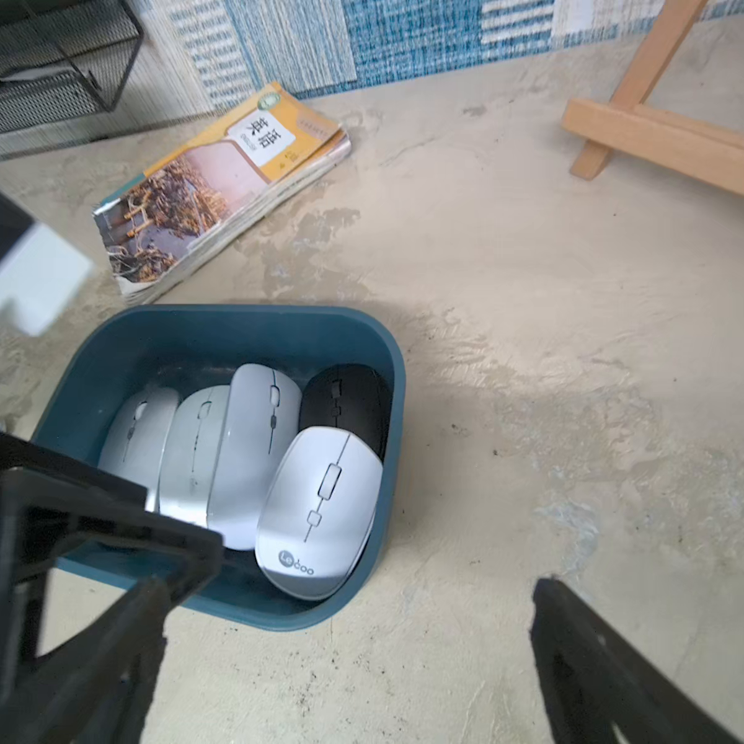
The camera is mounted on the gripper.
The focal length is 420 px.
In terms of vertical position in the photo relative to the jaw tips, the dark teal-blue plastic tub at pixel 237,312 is further up.
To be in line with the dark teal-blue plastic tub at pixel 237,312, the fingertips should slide 7.7cm to the left.
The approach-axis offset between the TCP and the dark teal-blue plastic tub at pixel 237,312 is 20.5cm.
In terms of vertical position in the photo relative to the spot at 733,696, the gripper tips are further up.
